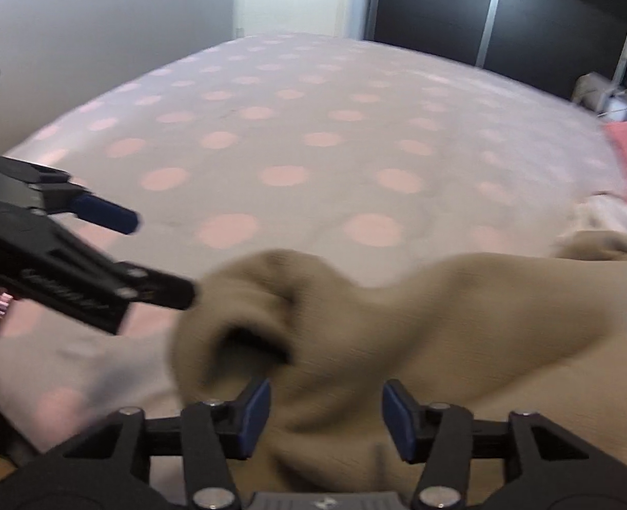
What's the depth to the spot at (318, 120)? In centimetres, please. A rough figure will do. roughly 79 centimetres
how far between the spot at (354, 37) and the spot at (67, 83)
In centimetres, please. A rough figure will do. roughly 183 centimetres
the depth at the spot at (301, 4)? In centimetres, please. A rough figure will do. roughly 231 centimetres
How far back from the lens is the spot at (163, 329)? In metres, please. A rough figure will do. roughly 0.40 metres
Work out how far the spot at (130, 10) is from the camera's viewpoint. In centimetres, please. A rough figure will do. roughly 163 centimetres
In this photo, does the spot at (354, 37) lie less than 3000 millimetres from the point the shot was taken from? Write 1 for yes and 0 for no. 1
